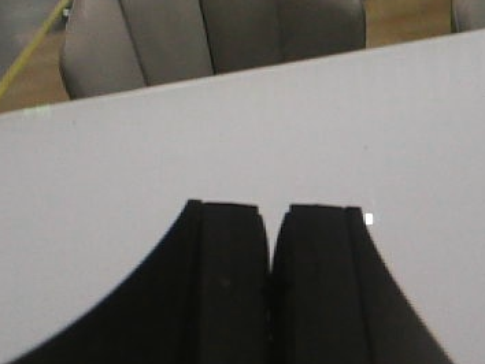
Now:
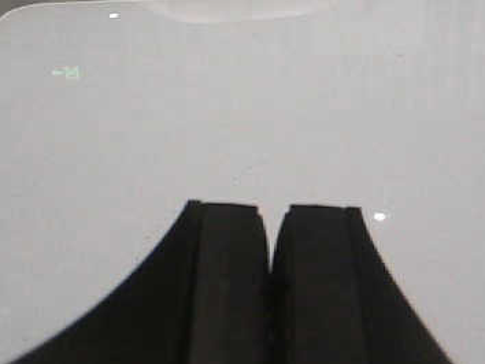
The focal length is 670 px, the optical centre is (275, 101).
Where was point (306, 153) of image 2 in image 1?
hidden
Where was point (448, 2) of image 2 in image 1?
[408, 66]
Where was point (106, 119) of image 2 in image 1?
[85, 266]
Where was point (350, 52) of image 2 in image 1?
[318, 145]
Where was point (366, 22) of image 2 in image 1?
[331, 102]
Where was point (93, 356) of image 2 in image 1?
on the gripper
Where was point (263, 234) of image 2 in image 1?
on the gripper
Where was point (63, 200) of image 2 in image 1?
out of view
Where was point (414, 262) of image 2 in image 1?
out of view
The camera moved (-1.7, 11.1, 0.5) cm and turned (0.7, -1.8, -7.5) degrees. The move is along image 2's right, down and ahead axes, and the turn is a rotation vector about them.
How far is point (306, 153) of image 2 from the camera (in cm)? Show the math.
Same point in image 1: hidden, so can't triangulate
Estimated depth ≈ 50.1 cm
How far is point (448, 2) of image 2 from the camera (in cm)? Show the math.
Same point in image 1: (408, 66)
Lens distortion: small
Without the rotation = (408, 66) rotated by (-0.7, 1.8, 7.5) degrees = (433, 93)
Parallax in y = 93 - 2 = 91 px
Pixels from centre = 93 - 101 = -8 px
Depth = (focal length · move down - pixels from centre · move ahead) / parallax = (670 · 11.1 - (-8) · 0.5) / 91 = (7437 - (-4)) / 91 = 7441 / 91 = 81.8 cm
